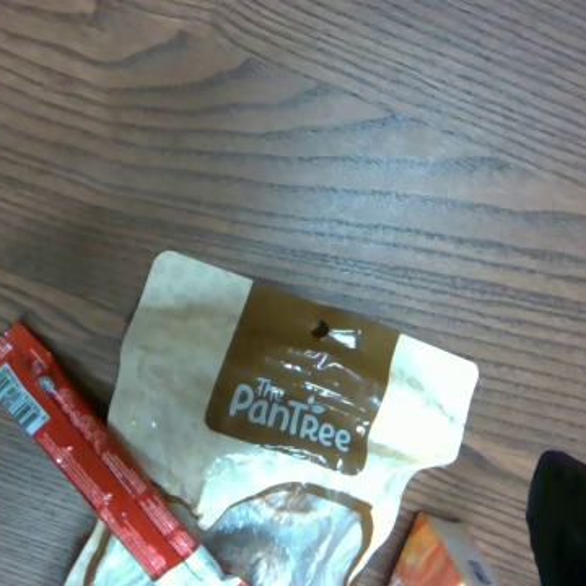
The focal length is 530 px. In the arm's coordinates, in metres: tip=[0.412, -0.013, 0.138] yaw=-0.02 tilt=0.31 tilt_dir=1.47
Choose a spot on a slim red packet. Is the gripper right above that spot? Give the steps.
Slim red packet: pixel (20, 375)
Going straight down, the gripper lands at: (230, 329)
Gap right in the image ~ -0.093 m
Gap up in the image ~ -0.024 m
Image right, in the arm's axes = (cos(yaw), sin(yaw)) = (cos(-0.02), sin(-0.02)) = (1.000, -0.020)
Image up, in the arm's axes = (-sin(yaw), cos(yaw)) = (0.020, 1.000)
Move = gap right * image right + gap up * image up = -0.093 * (1.000, -0.020) + (-0.024) * (0.020, 1.000) = (-0.093, -0.022) m
Target = tip + move = (0.412, -0.013) + (-0.093, -0.022) = (0.319, -0.035) m
Distance to move = sqrt((-0.093)**2 + (-0.022)**2) = 0.096 m
Lined up (within 0.02 m)? 0.096 >= 0.02, so no
